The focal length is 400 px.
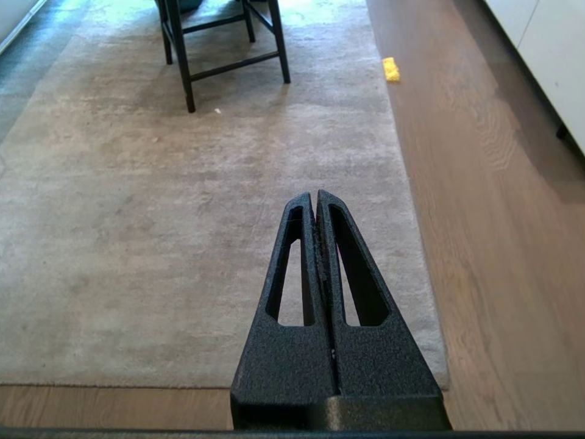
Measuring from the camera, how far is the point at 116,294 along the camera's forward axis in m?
1.013

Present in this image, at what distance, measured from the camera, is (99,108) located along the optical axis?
1.514 m

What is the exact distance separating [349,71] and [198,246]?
97.6 cm

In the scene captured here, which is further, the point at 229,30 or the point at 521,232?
the point at 229,30

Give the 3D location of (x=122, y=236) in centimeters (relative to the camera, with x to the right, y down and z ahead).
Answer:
(-49.8, 5.0, 112.9)

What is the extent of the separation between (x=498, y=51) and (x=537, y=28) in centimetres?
33.5

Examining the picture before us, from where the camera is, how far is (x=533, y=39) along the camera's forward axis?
54.45 inches

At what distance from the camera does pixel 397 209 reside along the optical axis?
1161 millimetres

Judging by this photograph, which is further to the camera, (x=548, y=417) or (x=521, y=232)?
(x=521, y=232)

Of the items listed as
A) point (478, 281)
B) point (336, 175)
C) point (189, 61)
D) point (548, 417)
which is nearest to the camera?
point (548, 417)

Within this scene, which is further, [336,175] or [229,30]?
[229,30]

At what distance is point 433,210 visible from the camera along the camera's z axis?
1161mm

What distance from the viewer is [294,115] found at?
4.735ft

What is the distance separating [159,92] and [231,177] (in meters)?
0.588

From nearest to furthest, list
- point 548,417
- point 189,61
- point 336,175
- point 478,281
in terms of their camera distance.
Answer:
point 548,417
point 478,281
point 336,175
point 189,61

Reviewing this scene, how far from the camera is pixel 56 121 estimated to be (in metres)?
1.475

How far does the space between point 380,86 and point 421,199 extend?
0.570 meters

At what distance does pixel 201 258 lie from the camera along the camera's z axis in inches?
42.32

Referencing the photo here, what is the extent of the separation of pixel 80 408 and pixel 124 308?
0.799 ft

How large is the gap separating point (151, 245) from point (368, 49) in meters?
1.237

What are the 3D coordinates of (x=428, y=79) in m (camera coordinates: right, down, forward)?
(0.531, -0.549, 1.570)

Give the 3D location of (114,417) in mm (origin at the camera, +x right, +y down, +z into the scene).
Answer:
(-396, 441, 847)

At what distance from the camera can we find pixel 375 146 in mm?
1330
